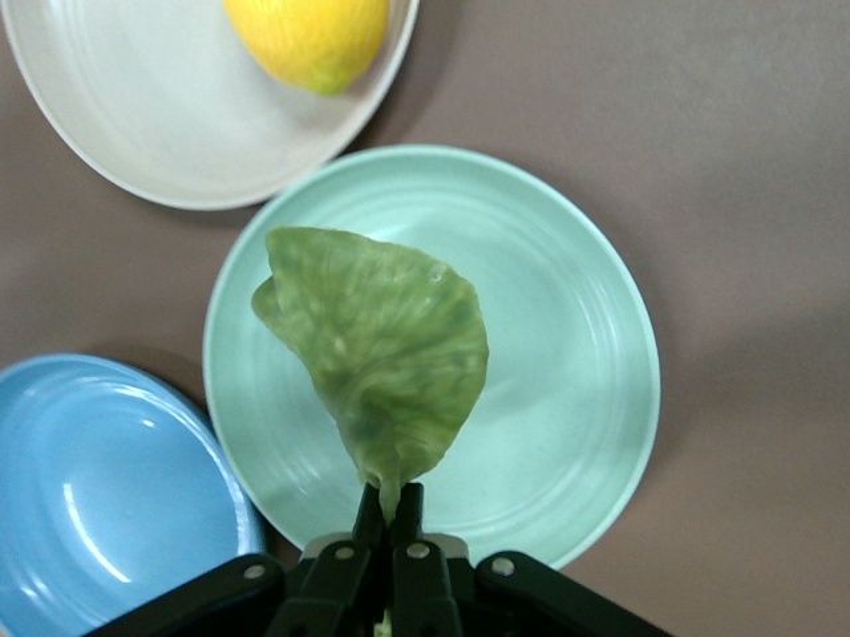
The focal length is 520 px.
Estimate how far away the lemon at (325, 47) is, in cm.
18.5
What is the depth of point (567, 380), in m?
0.222
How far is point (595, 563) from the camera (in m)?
0.240
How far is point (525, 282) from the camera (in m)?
0.220
